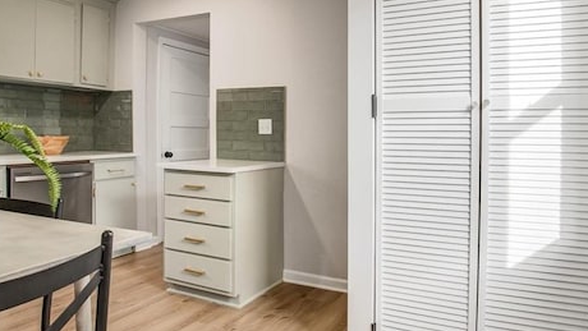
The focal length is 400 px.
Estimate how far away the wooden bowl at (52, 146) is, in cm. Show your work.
Endpoints: (38, 139), (69, 139)
True size ≈ 25.5 cm
Size in pixels = 69 − 38 = 31 px
Distance from the camera = focal length × true size / size in pixels = 400 × 25.5 / 31 = 329.0 cm
